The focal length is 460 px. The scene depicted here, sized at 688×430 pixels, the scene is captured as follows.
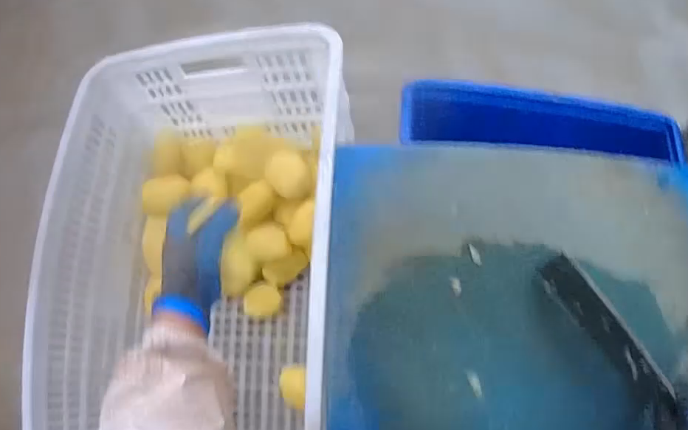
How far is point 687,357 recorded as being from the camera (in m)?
0.387

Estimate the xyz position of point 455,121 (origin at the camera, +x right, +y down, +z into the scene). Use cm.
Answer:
(13.5, -12.1, 55.1)

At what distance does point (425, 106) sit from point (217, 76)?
0.319 m

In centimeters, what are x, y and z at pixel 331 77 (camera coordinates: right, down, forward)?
(-1.6, -16.3, 52.2)

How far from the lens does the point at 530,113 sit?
21.52 inches

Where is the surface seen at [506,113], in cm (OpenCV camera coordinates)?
(20.2, -13.6, 54.7)

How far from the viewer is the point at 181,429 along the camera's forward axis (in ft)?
0.931

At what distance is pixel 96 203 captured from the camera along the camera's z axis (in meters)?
0.630

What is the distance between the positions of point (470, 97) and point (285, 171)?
310 mm

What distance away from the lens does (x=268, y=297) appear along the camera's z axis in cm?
73.2

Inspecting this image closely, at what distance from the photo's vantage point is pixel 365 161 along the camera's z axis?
1.616ft

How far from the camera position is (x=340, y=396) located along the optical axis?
1.395 feet

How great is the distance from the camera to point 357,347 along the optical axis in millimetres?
438

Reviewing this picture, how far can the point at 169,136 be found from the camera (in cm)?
77.4

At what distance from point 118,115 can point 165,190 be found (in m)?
0.158
